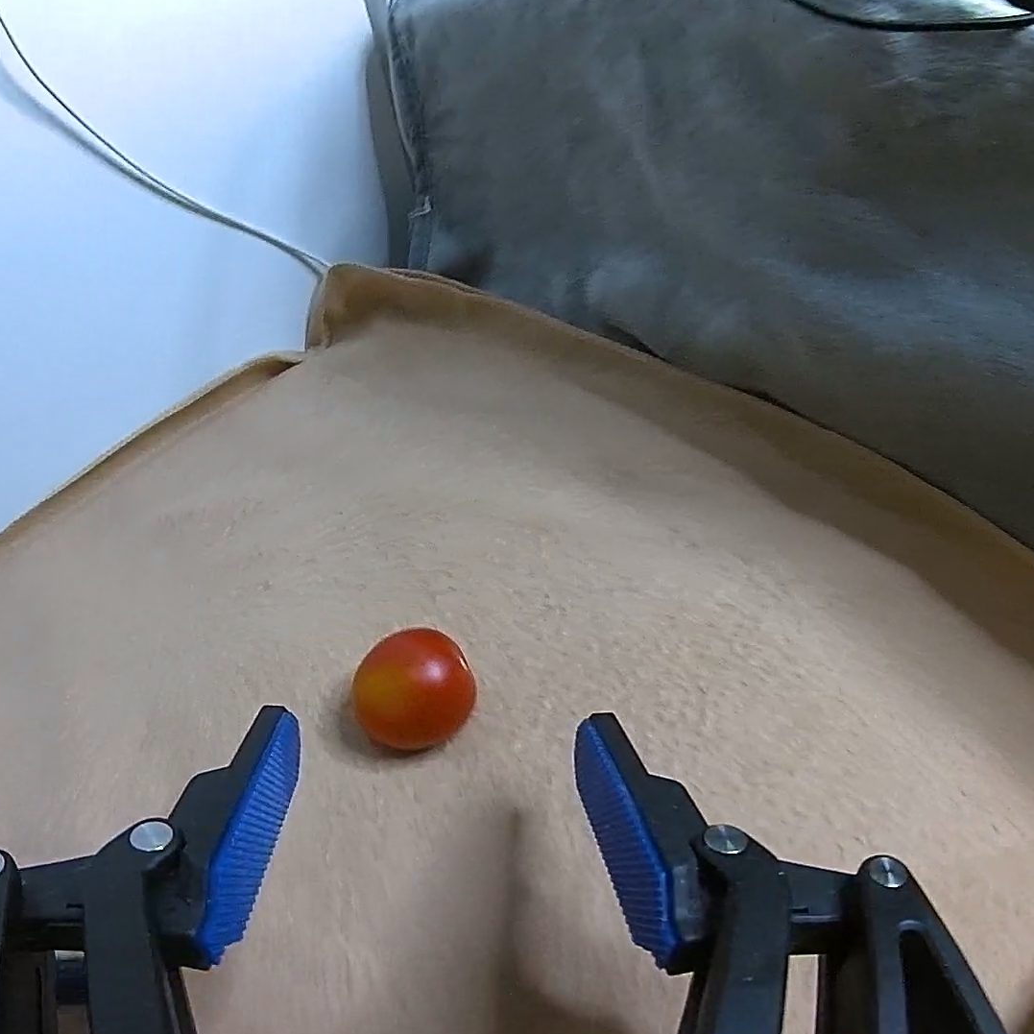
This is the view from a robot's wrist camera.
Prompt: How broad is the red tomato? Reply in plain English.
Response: Looks like 33 millimetres.

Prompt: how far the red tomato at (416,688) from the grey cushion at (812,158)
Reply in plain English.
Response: My estimate is 197 millimetres.

